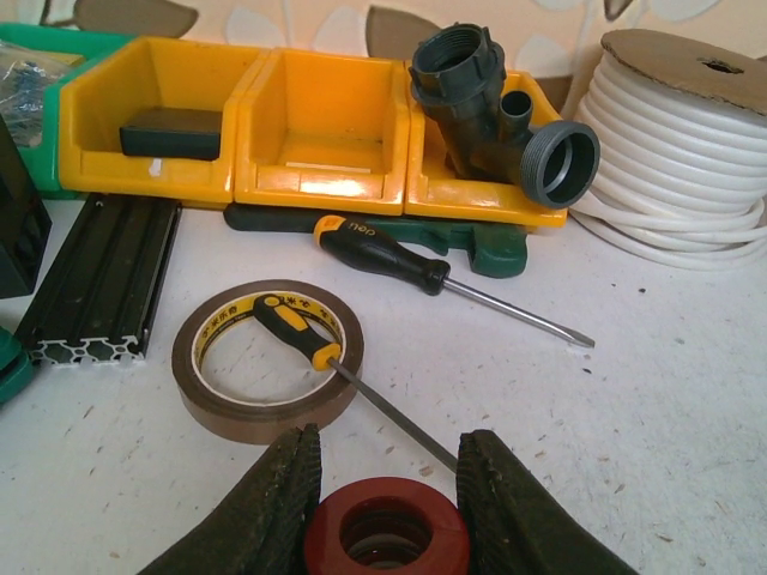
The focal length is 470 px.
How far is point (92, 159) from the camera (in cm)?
32.2
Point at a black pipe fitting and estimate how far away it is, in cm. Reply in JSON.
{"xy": [494, 144], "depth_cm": 33.4}
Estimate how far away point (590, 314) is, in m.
0.317
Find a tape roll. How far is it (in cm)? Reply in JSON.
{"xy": [379, 524], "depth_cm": 9.2}
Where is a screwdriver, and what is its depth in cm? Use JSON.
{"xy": [357, 244], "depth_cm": 31.0}
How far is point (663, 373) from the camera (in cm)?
28.4
